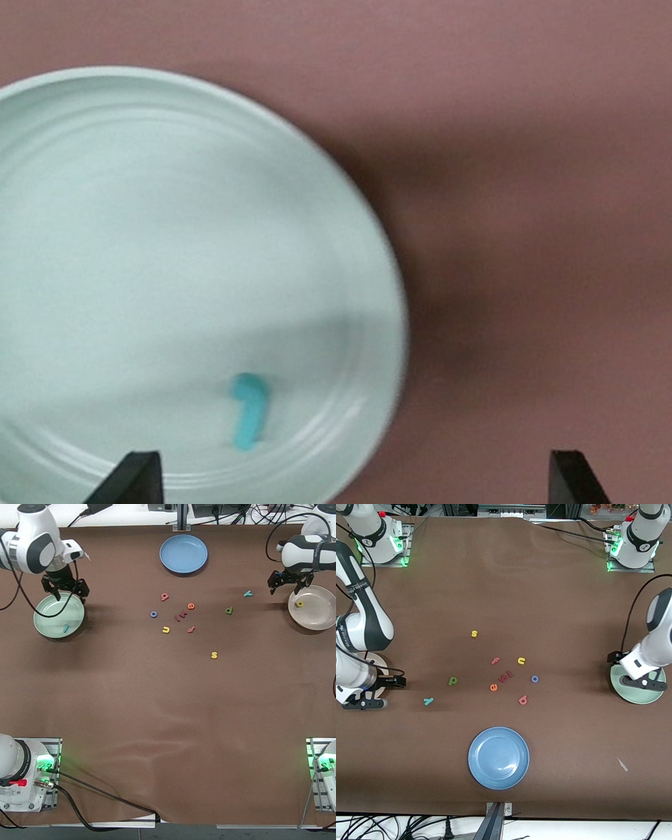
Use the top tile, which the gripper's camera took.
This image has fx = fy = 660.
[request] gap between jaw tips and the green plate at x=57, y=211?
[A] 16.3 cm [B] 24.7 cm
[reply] A
